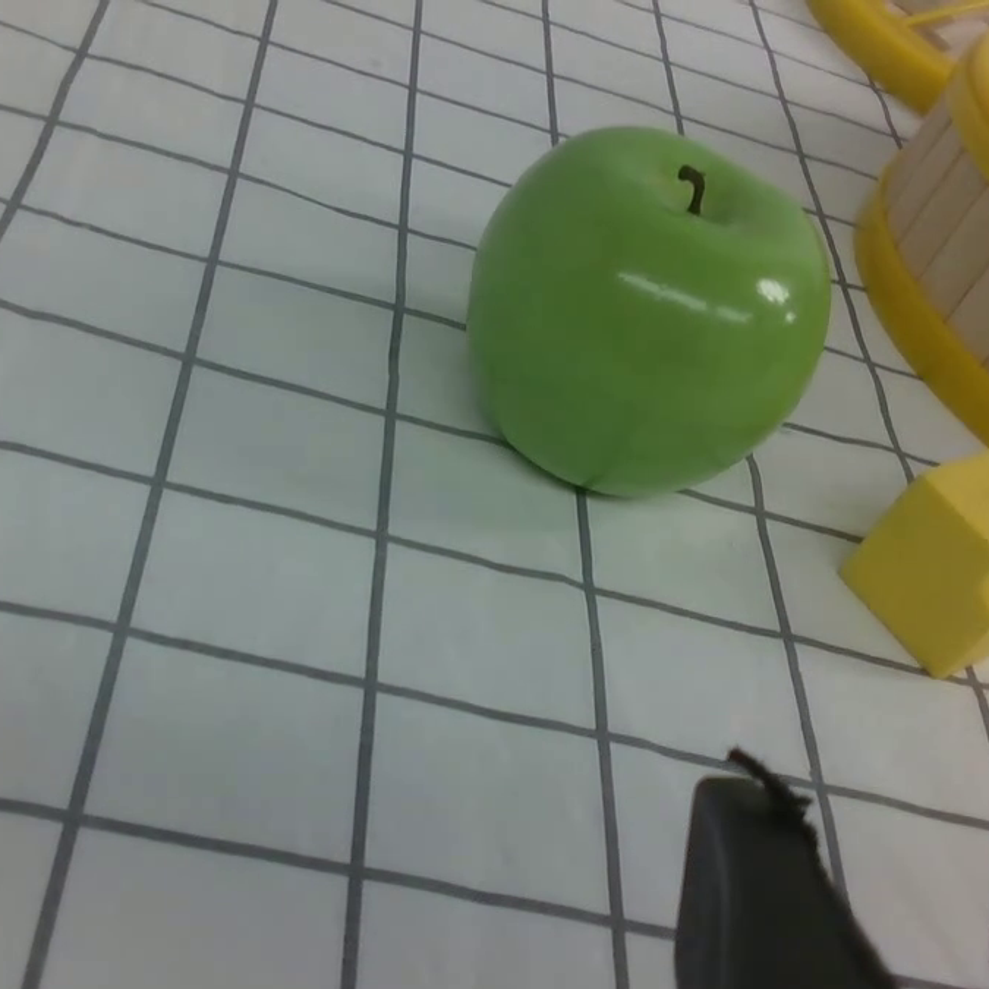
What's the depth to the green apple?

Close to 26.3 centimeters.

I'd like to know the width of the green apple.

Maybe 7.6 centimeters.

